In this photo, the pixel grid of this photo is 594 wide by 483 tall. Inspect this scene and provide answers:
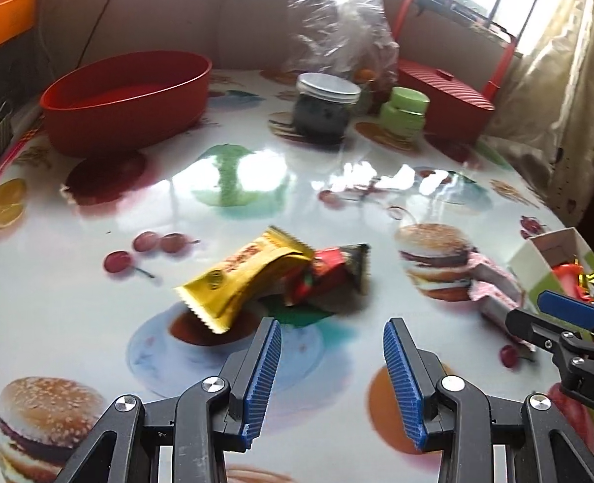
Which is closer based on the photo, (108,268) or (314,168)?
(108,268)

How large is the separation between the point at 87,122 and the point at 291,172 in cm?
20.5

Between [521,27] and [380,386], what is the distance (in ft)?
3.075

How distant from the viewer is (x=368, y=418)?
0.140 meters

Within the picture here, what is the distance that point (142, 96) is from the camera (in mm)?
226

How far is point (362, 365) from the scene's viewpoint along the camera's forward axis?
16.1 cm

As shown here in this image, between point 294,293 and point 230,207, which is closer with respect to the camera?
point 294,293

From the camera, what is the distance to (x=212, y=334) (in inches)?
6.29

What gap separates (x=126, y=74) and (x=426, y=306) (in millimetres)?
470

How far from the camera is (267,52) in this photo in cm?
46.3

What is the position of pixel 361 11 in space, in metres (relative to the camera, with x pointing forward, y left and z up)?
(0.323, -0.078, 0.319)

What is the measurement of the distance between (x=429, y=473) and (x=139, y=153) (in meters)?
0.340

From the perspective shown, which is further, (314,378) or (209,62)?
(209,62)

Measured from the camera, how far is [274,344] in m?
0.108

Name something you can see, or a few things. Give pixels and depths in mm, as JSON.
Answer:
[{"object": "red bowl", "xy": [130, 100], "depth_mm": 221}, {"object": "gold snack packet", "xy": [243, 278], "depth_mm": 164}]

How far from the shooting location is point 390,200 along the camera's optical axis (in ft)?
0.893

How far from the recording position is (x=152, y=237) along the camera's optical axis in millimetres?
196

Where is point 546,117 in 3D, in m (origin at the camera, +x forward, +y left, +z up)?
(0.565, -0.665, 0.352)
